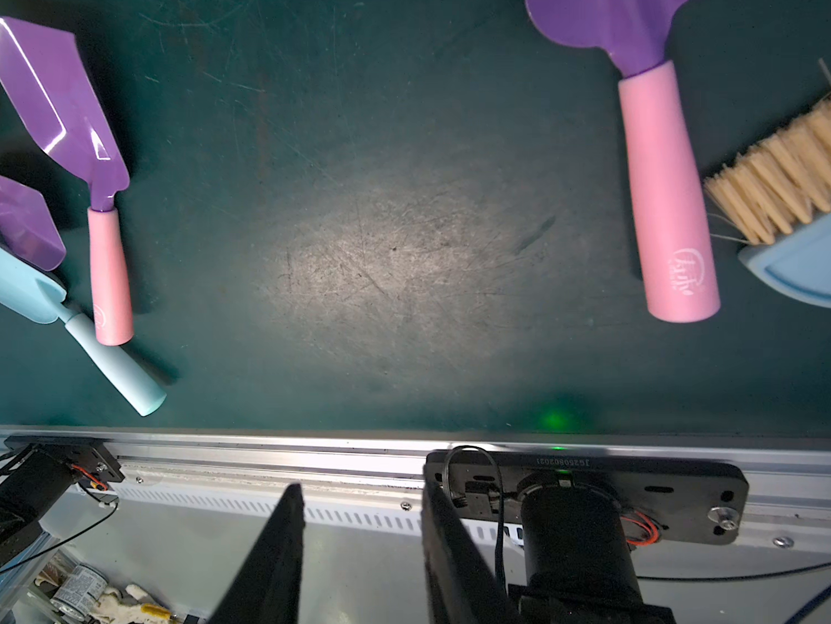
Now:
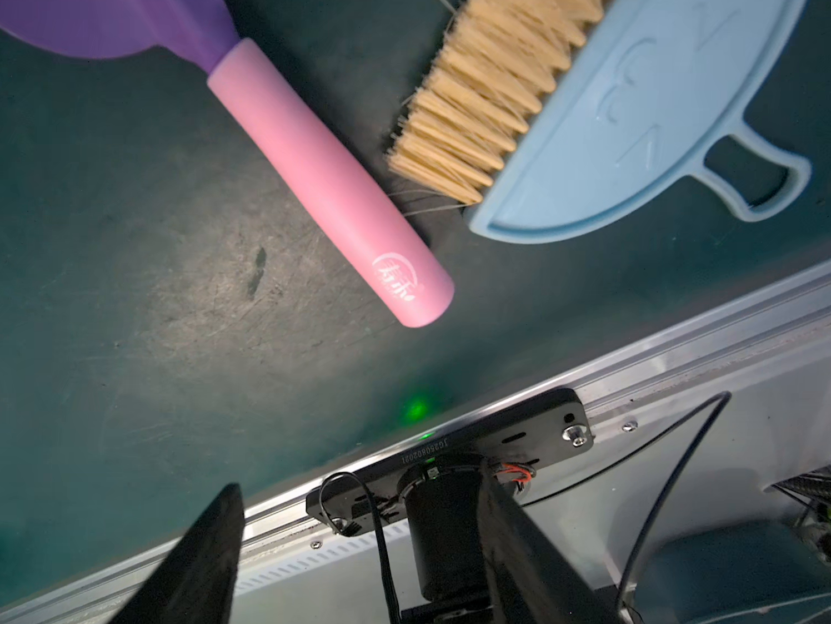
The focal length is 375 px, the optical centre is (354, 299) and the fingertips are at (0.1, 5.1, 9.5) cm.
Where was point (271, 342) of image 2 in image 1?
[504, 296]
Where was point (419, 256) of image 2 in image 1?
[709, 263]
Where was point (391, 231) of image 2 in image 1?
[701, 234]
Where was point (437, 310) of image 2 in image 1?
[701, 315]
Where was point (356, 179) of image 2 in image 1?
[695, 185]
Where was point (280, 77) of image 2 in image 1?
[678, 94]
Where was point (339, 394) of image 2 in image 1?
[526, 367]
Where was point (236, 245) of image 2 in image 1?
[537, 206]
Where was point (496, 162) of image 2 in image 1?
[805, 215]
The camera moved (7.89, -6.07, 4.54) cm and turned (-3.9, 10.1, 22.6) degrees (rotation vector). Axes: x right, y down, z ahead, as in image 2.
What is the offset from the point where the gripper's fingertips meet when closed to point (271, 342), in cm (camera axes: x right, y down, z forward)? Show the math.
In image 1: (504, 296)
Lens distortion: small
With the camera's turn undone = (504, 296) rotated by (3.9, -10.1, -22.6) degrees = (417, 229)
Disparity in x = 417 − 271 = 146 px
Pixels from centre = 417 − 354 = 63 px
Depth = (focal length × move right − pixels from centre × move ahead) / disparity = (375 × 7.89 − 63 × 4.54) / 146 = (2958.75 − 286.02) / 146 = 2672.73 / 146 = 18.3 cm
Right of the camera = (x − centre x) × depth / focal length = (271 − 354) × 18.3 / 375 = -4.1 cm
Down from the camera = (y − centre y) × depth / focal length = (342 − 299) × 18.3 / 375 = 2.1 cm
From the fingertips = (right, down, depth) − fingertips = (-4.1, 2.1, 18.3) − (0.1, 5.1, 9.5) = (-4.2, -3.0, 8.8) cm
Would closing now pinch that exact spot? no
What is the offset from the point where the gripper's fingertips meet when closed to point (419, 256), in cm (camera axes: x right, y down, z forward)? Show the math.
In image 1: (709, 263)
Lens distortion: small
With the camera's turn undone = (709, 263) rotated by (3.9, -10.1, -22.6) degrees = (568, 136)
Disparity in x = 568 − 419 = 149 px
Pixels from centre = 568 − 354 = 214 px
Depth = (focal length × move right − pixels from centre × move ahead) / disparity = (375 × 7.89 − 214 × 4.54) / 149 = (2958.75 − 971.56) / 149 = 1987.19 / 149 = 13.3 cm
Right of the camera = (x − centre x) × depth / focal length = (419 − 354) × 13.3 / 375 = 2.3 cm
Down from the camera = (y − centre y) × depth / focal length = (256 − 299) × 13.3 / 375 = -1.5 cm
From the fingertips = (right, down, depth) − fingertips = (2.3, -1.5, 13.3) − (0.1, 5.1, 9.5) = (2.2, -6.6, 3.8) cm
Would closing now pinch that exact spot? no
